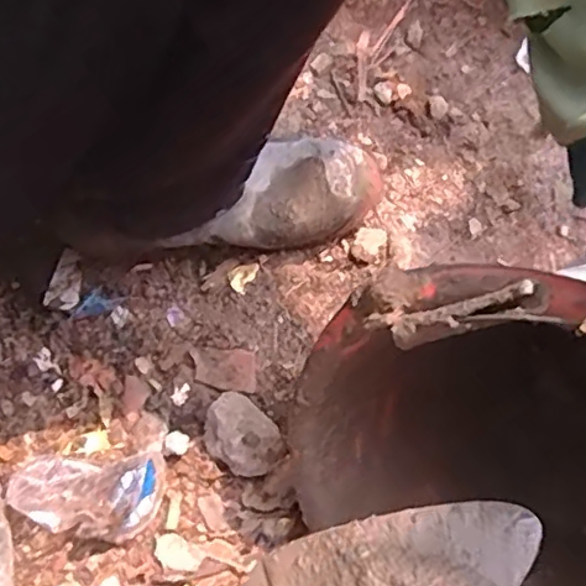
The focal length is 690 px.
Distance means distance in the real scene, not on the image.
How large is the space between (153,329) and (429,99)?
34.1 centimetres

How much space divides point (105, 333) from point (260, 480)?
7.24 inches

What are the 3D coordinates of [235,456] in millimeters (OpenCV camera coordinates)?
(-42, 120, 509)

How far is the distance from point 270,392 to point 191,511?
0.110 m

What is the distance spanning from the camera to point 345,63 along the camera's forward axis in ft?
2.290

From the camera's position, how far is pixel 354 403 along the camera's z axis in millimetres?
438

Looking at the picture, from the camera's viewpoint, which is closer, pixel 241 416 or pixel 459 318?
pixel 459 318

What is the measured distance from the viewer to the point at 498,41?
2.347ft

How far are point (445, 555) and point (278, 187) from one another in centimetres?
35.0

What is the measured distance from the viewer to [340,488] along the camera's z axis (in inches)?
18.23

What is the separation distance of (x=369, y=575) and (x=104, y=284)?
0.371 metres

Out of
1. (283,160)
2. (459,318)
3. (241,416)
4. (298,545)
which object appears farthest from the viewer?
(283,160)

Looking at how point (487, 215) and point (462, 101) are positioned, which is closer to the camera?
point (487, 215)

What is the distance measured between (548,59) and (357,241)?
1.108 ft

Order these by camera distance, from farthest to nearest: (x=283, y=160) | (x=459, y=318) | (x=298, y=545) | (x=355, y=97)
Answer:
(x=355, y=97), (x=283, y=160), (x=298, y=545), (x=459, y=318)

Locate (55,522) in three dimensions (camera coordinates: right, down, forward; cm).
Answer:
(-16.7, 16.1, 48.6)

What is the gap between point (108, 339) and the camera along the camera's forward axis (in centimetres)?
58.6

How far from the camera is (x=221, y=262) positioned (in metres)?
0.610

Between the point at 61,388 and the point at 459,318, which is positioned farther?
the point at 61,388

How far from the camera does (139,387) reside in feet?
1.849

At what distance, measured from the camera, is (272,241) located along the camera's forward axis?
58.0cm

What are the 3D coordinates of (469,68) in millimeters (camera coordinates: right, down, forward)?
(182, -232, 706)

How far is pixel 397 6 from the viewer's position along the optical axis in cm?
74.4
